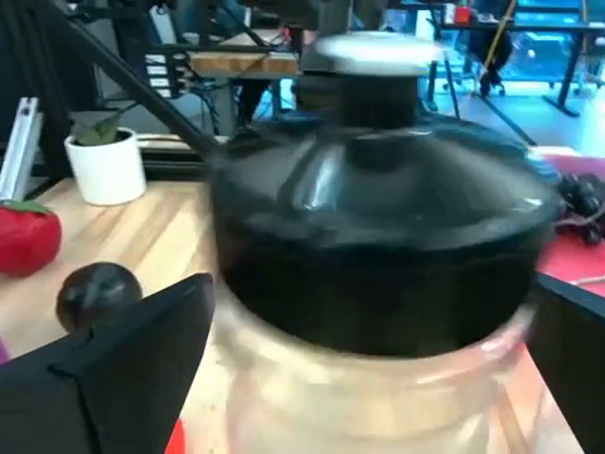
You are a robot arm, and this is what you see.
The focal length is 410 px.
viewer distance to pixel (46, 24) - 49.0 centimetres
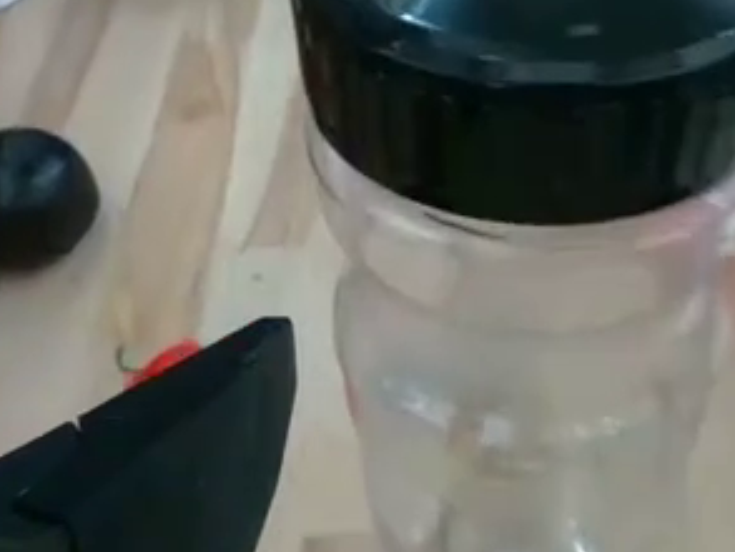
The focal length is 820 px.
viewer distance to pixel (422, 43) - 8.2 centimetres
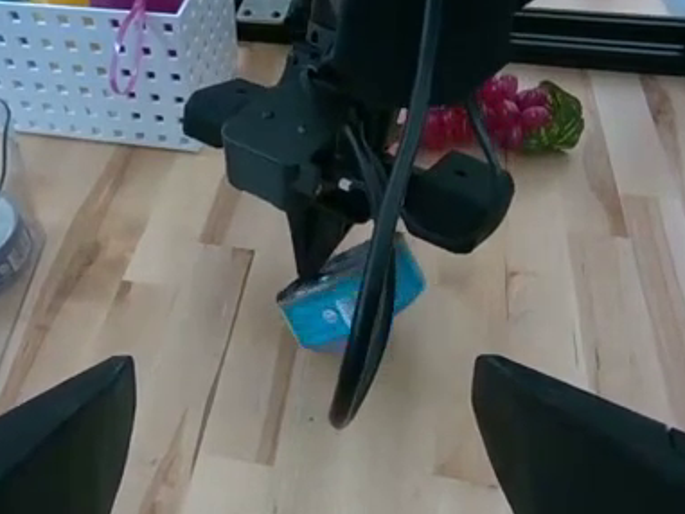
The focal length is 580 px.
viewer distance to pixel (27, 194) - 44.1 centimetres
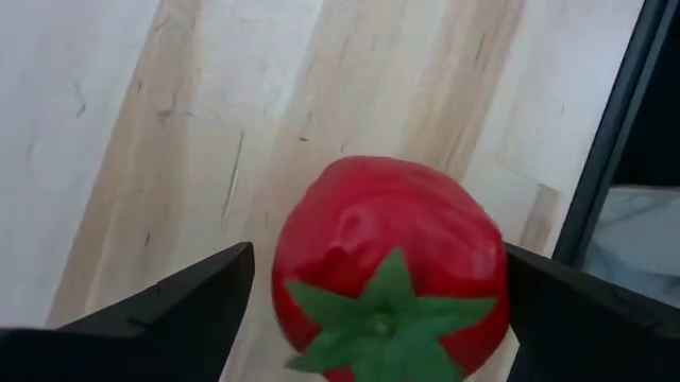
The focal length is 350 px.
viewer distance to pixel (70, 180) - 10.1 centimetres
